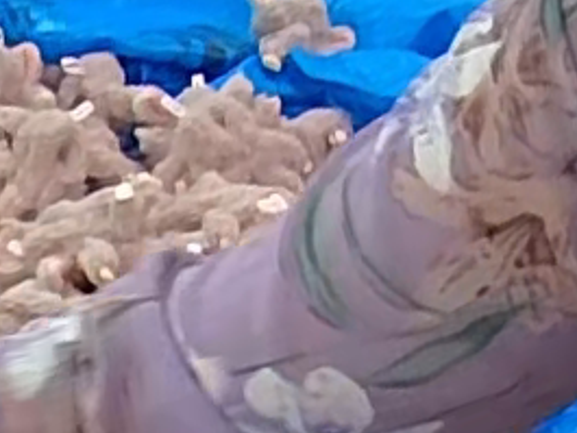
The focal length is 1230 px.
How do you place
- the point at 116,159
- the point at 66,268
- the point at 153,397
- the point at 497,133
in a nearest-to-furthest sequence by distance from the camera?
the point at 497,133
the point at 153,397
the point at 66,268
the point at 116,159

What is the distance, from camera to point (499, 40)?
316mm

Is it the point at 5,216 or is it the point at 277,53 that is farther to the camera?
the point at 277,53

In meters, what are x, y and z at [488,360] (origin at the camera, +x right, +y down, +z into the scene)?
(0.053, 0.038, 0.331)

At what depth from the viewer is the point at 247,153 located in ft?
3.81

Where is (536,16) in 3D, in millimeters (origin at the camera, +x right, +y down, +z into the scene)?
(61, -49, 306)

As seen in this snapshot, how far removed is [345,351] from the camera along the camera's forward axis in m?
0.33

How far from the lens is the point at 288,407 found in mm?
344

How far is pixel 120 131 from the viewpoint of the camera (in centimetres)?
128.2

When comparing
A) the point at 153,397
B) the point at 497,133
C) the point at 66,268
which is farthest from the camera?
the point at 66,268

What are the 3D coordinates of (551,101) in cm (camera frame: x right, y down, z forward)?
(6.3, -2.8, 29.9)

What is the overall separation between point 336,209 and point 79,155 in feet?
2.90

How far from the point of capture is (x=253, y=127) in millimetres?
1196

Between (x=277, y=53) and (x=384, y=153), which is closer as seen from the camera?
(x=384, y=153)

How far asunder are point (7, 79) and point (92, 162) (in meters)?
0.12

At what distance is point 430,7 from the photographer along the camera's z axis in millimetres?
1363

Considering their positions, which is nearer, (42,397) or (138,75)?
(42,397)

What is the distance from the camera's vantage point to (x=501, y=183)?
0.31 m

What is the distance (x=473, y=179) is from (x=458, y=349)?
0.05 m

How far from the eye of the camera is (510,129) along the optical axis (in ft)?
1.01

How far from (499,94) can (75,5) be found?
3.473 feet

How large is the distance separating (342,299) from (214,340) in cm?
4.3

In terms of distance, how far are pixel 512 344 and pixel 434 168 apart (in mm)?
51
